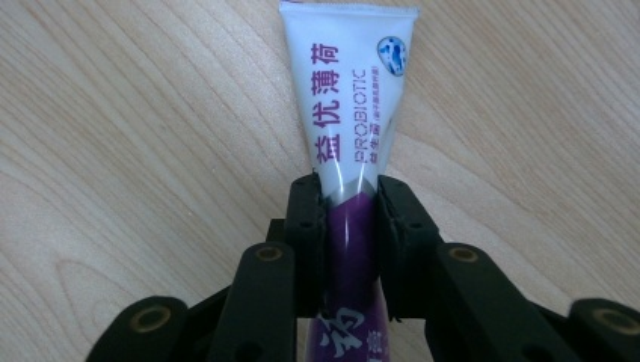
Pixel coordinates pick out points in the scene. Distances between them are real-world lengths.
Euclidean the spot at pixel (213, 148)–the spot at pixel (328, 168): 5.1 cm
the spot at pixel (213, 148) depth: 11.8 cm
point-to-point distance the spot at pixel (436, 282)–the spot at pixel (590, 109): 10.4 cm
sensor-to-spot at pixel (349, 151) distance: 8.7 cm
